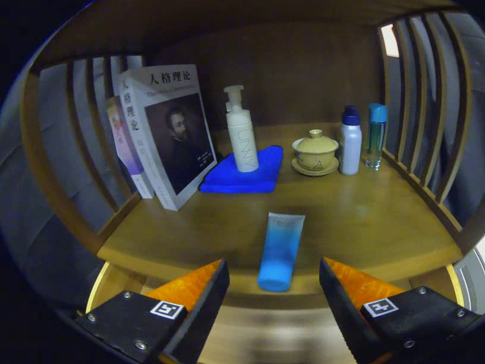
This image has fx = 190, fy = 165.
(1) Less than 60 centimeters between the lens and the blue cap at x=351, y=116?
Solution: Yes.
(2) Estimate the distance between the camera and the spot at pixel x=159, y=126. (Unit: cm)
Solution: Close to 26.0 centimeters.
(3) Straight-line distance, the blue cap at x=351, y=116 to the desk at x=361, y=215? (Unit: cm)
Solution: That's roughly 17.2 centimeters.
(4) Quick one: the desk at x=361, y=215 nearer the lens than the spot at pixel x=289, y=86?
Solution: Yes.
